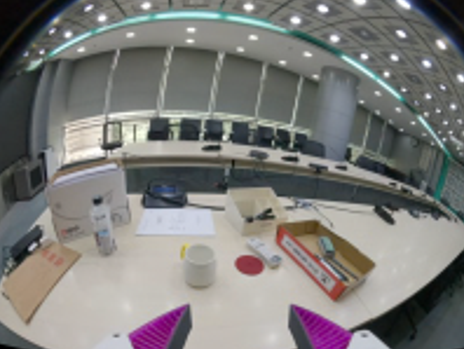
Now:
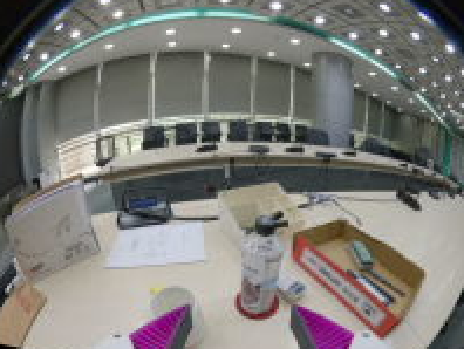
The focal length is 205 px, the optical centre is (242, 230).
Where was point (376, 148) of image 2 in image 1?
[369, 165]
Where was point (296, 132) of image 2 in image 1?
[295, 140]
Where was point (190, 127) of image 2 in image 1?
[195, 123]
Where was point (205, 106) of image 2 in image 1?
[212, 104]
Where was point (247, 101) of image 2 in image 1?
[252, 105]
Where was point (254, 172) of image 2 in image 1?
[251, 174]
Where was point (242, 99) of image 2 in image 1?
[248, 102]
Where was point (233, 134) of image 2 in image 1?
[235, 136]
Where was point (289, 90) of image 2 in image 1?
[294, 98]
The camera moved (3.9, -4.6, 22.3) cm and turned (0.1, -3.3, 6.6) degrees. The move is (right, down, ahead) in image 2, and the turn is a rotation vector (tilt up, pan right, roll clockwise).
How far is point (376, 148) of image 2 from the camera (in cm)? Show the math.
Same point in image 1: (369, 165)
Lens distortion: too large to triangulate
Depth ≈ 337.8 cm
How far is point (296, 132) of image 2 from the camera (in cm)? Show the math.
Same point in image 1: (295, 140)
Lens distortion: too large to triangulate
Depth ≈ 553.2 cm
